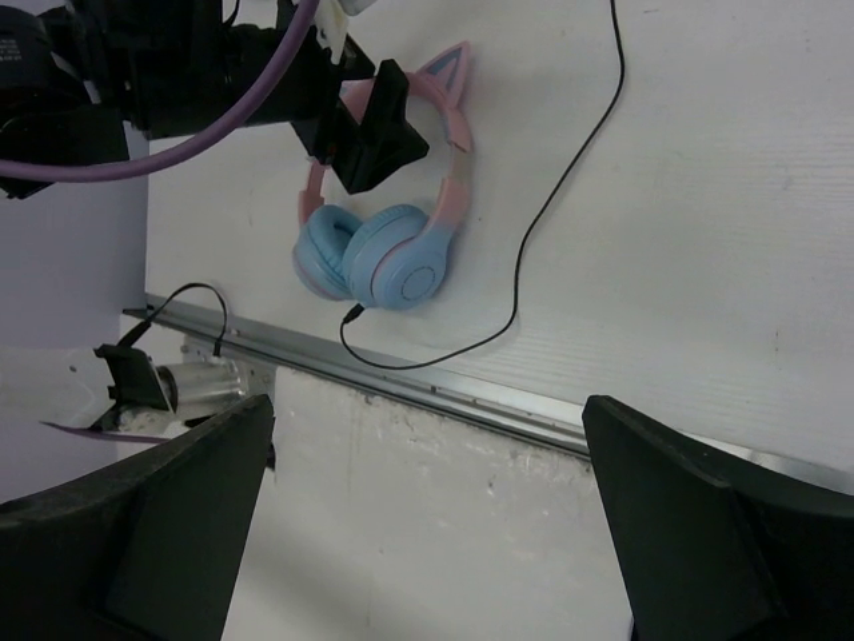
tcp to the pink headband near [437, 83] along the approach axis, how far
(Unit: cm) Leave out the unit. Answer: 34.4
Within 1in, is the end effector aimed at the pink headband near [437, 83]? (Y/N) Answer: N
